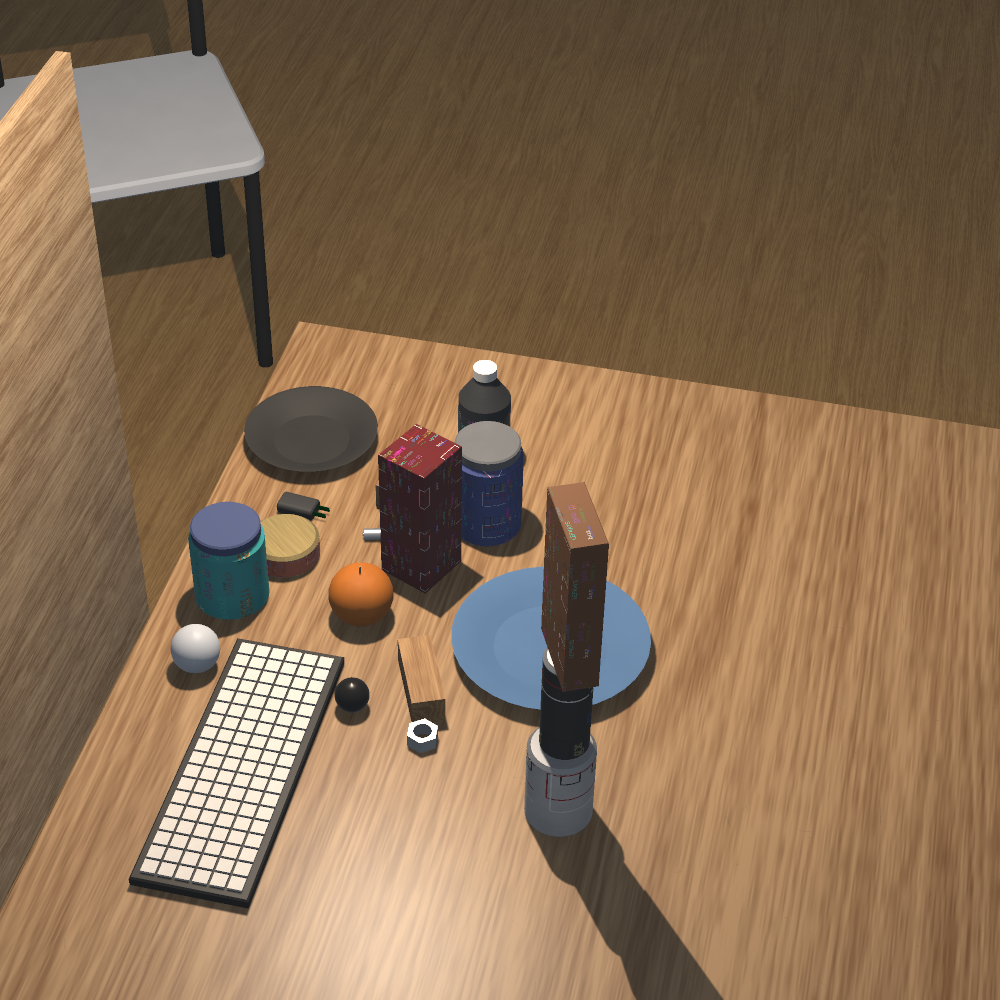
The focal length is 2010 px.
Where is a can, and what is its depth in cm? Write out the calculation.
Location: (563, 716)
Opposite edges: (541, 703), (591, 705)
Size in pixels = √((591 - 541)² + (705 - 703)²) = 50 px
Physical size ≈ 5.1 cm
Depth = focal length · physical size / size in pixels = 2010 · 5.1 / 50 = 205.0 cm
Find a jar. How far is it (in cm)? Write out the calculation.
Location: (491, 483)
Opposite edges: (487, 421), (496, 544)
Size in pixels = √((496 - 487)² + (544 - 421)²) = 123 px
Physical size ≈ 15.5 cm
Depth = focal length · physical size / size in pixels = 2010 · 15.5 / 123 = 253.3 cm
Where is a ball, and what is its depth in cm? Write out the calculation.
Location: (195, 648)
Opposite edges: (171, 648), (219, 648)
Size in pixels = 219 - 171 = 48 px
Physical size ≈ 5.4 cm
Depth = focal length · physical size / size in pixels = 2010 · 5.4 / 48 = 226.1 cm
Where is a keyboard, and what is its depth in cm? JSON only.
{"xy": [238, 774], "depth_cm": 219.0}
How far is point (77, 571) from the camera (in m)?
2.97
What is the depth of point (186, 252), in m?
4.10
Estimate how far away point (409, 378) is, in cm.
273.6
